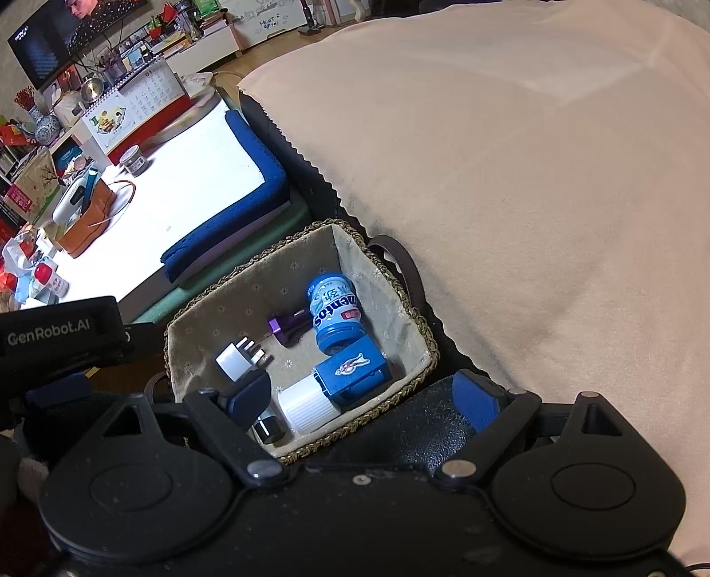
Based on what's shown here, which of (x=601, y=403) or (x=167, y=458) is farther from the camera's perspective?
(x=601, y=403)

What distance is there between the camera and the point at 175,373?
10.73 inches

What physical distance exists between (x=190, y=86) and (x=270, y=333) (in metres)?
0.850

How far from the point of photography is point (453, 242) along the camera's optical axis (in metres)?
0.225

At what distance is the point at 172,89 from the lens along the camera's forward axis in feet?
1.839

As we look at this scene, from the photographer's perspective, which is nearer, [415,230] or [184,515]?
[184,515]

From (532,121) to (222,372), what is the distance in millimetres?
394

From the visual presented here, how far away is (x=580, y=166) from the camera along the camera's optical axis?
20.6cm

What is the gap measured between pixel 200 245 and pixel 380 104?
0.282 metres

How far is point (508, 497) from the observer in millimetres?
46

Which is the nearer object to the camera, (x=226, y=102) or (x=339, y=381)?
(x=339, y=381)

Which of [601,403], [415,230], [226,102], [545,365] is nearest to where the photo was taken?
[601,403]

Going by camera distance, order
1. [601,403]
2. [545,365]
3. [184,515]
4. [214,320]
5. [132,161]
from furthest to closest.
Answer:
[132,161]
[214,320]
[545,365]
[601,403]
[184,515]

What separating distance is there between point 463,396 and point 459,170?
18.8cm

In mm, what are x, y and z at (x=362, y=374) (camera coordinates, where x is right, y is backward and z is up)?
(-2, -261, -66)

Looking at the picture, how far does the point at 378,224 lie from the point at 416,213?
0.124 feet

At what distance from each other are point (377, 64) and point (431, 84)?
0.125 m

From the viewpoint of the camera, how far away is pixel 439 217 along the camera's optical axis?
0.235m

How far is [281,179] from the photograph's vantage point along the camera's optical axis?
16.12 inches

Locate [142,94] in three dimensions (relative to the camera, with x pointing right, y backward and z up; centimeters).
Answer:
(-50.0, -52.0, 44.3)

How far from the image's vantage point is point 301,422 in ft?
0.881

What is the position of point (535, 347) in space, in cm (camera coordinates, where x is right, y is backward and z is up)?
(10.6, -18.4, -3.4)

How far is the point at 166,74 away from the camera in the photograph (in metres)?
0.534
